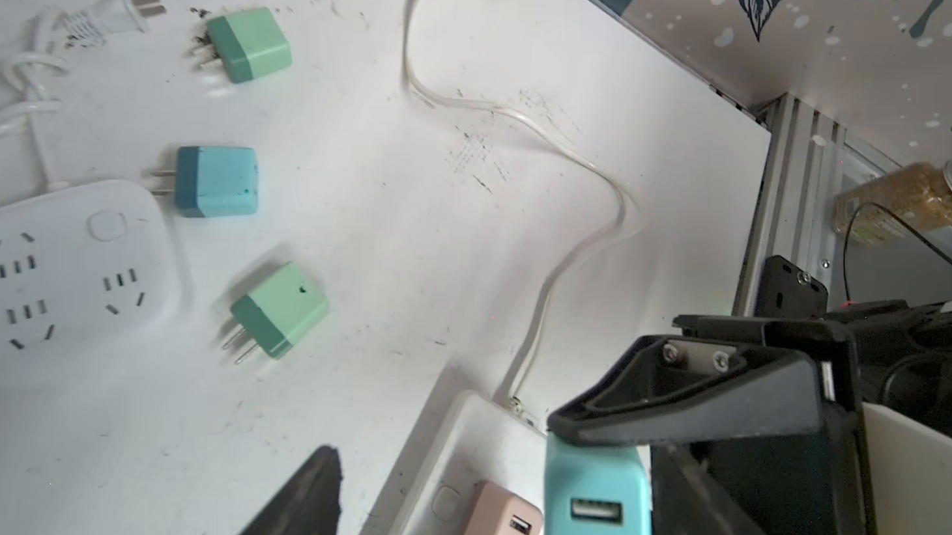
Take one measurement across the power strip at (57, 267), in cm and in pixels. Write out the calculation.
Real size ≈ 9.7 cm
Opposite edges: (34, 197), (89, 363)
Apparent size = sqrt((89 - 34)^2 + (363 - 197)^2) = 175 px
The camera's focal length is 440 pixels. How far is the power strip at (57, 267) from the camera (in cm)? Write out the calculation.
Depth = focal length * real size / apparent size = 440 * 9.7 / 175 = 24.4 cm
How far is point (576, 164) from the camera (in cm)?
41.3
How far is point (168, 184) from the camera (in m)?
0.304
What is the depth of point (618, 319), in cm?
37.5
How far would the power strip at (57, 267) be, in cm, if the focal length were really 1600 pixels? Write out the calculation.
Depth = focal length * real size / apparent size = 1600 * 9.7 / 175 = 88.7 cm
